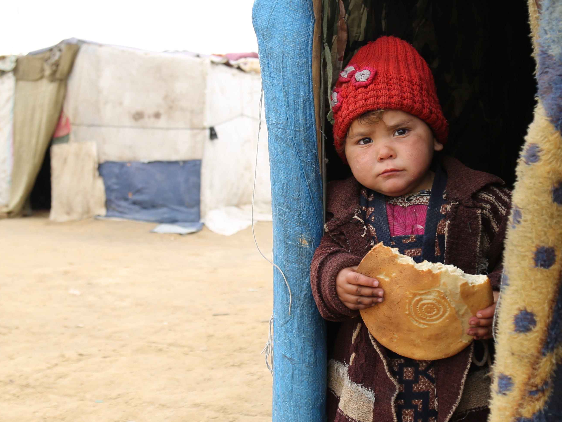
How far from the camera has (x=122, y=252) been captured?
26.2 feet

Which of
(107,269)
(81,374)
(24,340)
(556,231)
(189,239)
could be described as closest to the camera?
(556,231)

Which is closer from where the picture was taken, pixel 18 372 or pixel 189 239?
pixel 18 372

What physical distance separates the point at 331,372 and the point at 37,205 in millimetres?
10527

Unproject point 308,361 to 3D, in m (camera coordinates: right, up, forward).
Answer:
(0.07, -0.34, 1.61)

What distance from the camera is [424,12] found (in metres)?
2.14

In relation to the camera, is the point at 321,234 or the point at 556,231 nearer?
the point at 556,231

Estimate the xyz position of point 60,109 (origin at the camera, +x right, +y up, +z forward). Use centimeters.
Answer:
(-305, 141, 1004)

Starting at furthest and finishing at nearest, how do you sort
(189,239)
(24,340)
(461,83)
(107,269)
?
1. (189,239)
2. (107,269)
3. (24,340)
4. (461,83)

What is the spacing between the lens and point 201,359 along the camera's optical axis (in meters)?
4.12

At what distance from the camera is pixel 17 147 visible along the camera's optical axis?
1052cm

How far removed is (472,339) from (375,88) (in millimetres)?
575

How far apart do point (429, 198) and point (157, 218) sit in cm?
849

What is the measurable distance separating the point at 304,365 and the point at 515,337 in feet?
2.47

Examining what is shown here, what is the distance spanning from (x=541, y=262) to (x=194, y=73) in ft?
30.1

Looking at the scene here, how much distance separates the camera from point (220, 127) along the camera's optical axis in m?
10.1

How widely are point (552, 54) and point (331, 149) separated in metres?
0.98

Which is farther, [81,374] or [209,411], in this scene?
[81,374]

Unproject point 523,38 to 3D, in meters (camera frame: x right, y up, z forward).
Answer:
(0.86, 0.61, 2.42)

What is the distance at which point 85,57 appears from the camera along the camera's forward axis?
961cm

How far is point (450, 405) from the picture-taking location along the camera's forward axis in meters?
1.45

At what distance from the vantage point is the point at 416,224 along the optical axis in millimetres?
1575

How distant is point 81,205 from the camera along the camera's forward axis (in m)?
10.0
